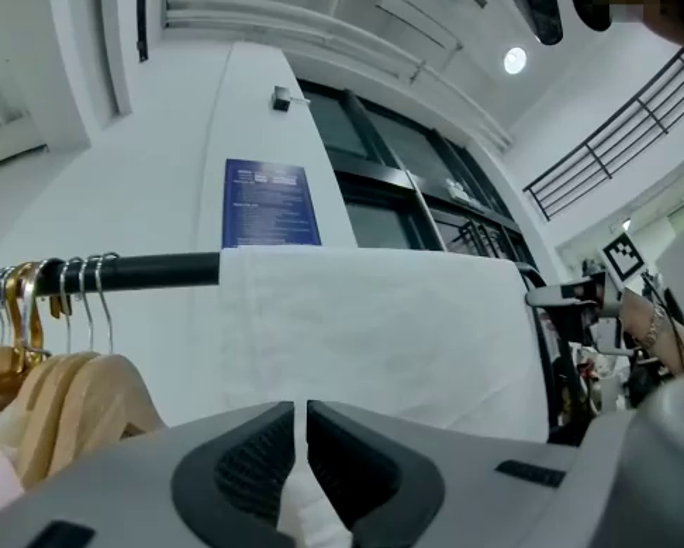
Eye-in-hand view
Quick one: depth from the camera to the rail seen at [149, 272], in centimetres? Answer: Approximately 10.9 cm
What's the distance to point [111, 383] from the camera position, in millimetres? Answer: Approximately 66 mm
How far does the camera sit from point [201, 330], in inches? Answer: Approximately 16.2 in
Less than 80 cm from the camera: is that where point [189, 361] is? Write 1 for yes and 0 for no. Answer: 1
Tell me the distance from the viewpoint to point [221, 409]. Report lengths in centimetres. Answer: Approximately 35.7 cm
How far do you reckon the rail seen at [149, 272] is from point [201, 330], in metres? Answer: Approximately 0.382 m
